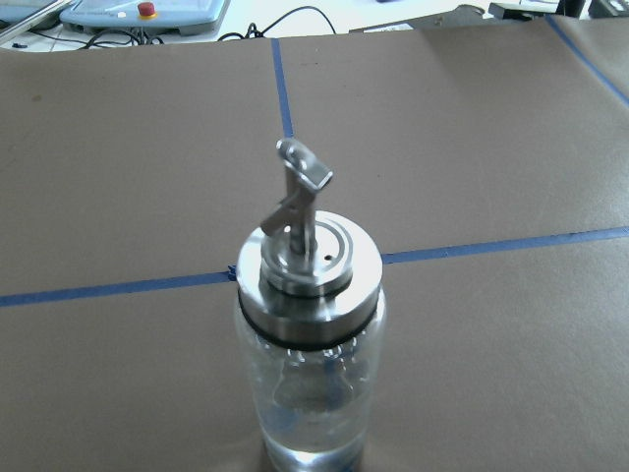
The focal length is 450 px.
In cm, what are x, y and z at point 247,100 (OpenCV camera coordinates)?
(-7.9, -15.5, 52.6)

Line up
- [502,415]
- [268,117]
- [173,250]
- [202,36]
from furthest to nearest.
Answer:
1. [202,36]
2. [268,117]
3. [173,250]
4. [502,415]

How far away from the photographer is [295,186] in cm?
13.1

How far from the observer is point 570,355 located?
316 millimetres

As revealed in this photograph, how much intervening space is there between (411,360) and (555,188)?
0.240 metres

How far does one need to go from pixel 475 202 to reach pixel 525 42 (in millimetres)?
352

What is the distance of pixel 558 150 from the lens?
471 mm

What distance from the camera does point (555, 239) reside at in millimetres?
388

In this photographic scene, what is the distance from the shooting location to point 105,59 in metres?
0.588

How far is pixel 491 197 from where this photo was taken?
16.64 inches

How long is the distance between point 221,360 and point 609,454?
249 millimetres

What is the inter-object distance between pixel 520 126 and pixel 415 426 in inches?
14.16

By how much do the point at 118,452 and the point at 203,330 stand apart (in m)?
0.090

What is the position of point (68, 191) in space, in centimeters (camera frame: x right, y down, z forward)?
(-22.9, -4.0, 42.1)

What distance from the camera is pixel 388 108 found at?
0.519 meters

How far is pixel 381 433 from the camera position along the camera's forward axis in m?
0.279

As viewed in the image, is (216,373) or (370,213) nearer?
(216,373)

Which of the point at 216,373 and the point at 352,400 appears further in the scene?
the point at 216,373

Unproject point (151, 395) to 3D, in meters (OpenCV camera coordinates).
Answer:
(-0.106, 0.104, 0.293)

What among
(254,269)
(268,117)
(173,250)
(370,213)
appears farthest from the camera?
(268,117)

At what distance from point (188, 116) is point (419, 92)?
0.270 metres

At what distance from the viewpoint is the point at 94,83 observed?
549 mm

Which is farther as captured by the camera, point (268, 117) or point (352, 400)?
point (268, 117)
